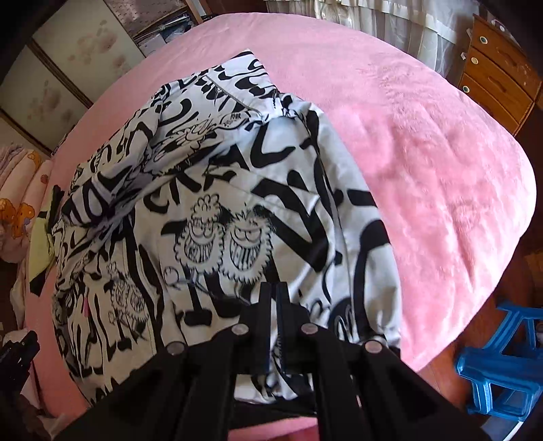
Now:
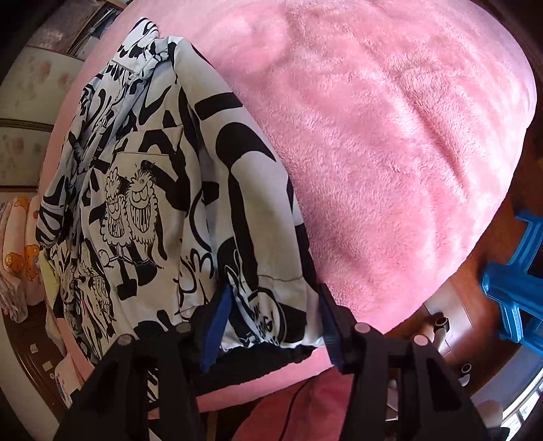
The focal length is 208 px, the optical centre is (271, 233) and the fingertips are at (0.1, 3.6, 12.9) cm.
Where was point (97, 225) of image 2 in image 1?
[172, 240]
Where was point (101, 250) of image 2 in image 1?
[171, 268]
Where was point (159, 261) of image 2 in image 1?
[255, 302]
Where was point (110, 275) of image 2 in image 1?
[173, 296]
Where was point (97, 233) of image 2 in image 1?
[170, 248]
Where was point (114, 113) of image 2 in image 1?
[216, 137]
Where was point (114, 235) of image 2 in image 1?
[190, 258]
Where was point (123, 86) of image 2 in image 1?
[237, 116]
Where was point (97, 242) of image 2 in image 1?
[167, 257]
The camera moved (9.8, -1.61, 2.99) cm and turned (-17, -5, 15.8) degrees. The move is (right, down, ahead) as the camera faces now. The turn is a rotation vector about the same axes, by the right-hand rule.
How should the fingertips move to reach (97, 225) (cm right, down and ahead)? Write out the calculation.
Same point in image 1: (172, 240)
Lens distortion: too large to triangulate
Depth ≈ 16.3 cm
Right of the camera ≈ -18.4 cm
Down from the camera ≈ -0.8 cm
Offset = (right, down, depth) - fingertips = (-18.4, -0.8, 16.3) - (0.1, 3.6, 12.9) = (-18.5, -4.4, 3.4) cm
Between the fingers? no
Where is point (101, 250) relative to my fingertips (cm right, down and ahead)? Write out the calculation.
Same point in image 1: (171, 268)
Lens distortion: too large to triangulate
Depth ≈ 16.1 cm
Right of the camera ≈ -17.5 cm
Down from the camera ≈ 1.8 cm
Offset = (right, down, depth) - fingertips = (-17.5, 1.8, 16.1) - (0.1, 3.6, 12.9) = (-17.6, -1.8, 3.2) cm
Between the fingers? no
